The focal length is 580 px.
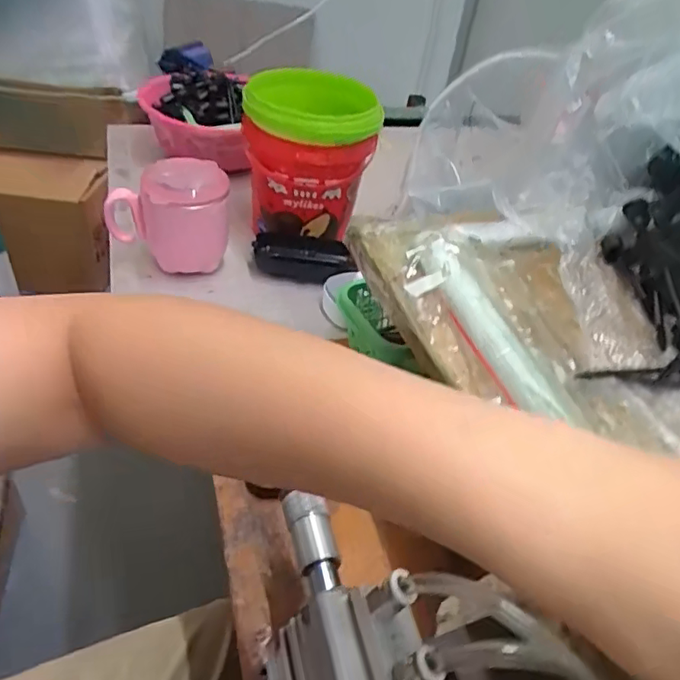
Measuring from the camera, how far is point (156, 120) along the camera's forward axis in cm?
66.0

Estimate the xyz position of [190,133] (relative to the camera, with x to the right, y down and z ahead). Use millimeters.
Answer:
(-171, -236, 657)

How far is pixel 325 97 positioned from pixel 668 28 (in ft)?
1.19

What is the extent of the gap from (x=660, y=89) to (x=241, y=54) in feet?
3.34

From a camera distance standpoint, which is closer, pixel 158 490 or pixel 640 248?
pixel 640 248

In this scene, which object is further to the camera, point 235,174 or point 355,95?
point 235,174

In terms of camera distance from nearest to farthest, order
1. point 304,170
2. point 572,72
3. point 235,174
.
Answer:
1. point 572,72
2. point 304,170
3. point 235,174

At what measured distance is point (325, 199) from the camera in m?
0.57

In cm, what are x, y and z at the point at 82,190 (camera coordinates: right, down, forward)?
(-69.6, -40.3, 155.5)

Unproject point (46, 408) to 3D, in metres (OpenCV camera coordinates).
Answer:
(-0.111, 0.026, 0.217)

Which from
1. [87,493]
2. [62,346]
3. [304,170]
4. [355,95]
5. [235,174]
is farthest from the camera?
[87,493]

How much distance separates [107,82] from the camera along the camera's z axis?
1.46 meters

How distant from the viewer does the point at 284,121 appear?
50.8 cm

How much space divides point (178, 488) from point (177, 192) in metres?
0.96

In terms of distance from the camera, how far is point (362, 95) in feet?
2.01

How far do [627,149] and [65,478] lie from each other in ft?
3.69

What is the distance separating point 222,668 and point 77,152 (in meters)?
1.32

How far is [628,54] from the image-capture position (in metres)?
0.33

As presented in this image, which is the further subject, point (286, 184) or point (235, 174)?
point (235, 174)

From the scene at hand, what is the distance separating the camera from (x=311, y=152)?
20.62 inches

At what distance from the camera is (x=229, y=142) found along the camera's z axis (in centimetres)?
67.2

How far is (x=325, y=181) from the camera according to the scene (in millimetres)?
546

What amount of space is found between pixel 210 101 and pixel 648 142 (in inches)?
18.75
